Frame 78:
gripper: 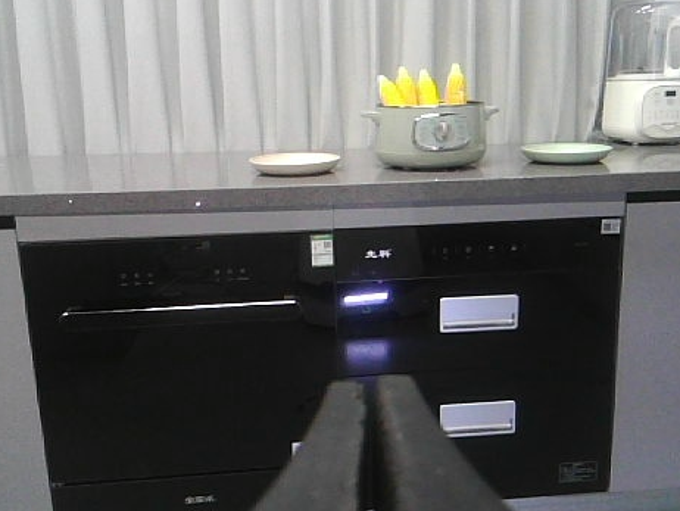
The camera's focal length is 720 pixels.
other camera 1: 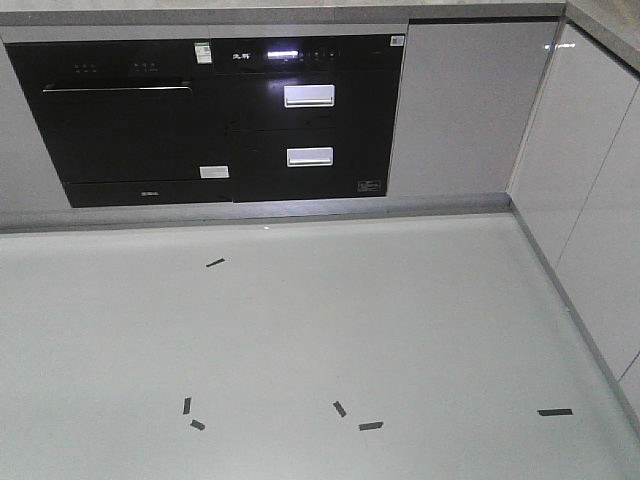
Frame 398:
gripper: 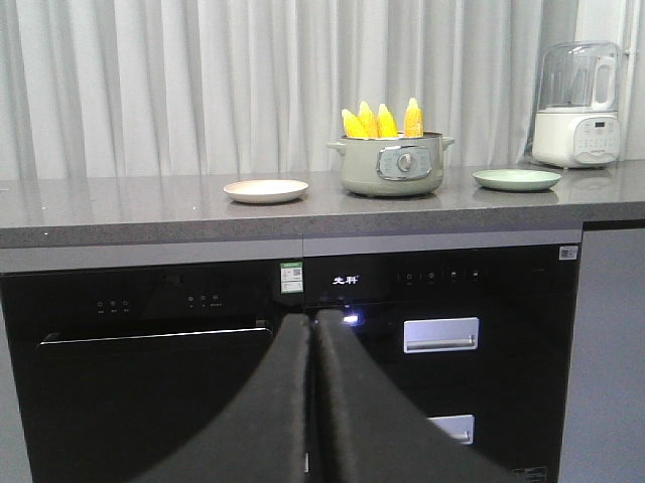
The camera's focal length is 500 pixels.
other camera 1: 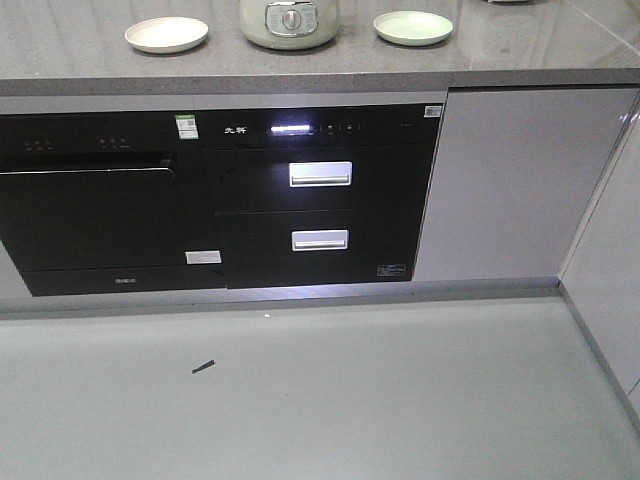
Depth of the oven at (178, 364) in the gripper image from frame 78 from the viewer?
4.7 feet
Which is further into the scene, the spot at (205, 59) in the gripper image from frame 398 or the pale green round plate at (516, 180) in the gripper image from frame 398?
the spot at (205, 59) in the gripper image from frame 398
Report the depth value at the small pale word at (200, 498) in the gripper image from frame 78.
5.0 feet
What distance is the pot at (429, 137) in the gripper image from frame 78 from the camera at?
4.7 feet
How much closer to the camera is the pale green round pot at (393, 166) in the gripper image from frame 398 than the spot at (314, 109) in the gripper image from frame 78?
2.9 feet
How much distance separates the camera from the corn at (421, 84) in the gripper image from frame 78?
5.3 feet
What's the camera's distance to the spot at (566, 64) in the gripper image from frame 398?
4.8 feet
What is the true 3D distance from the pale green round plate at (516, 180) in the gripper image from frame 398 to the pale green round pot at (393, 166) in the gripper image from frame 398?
1.0 feet
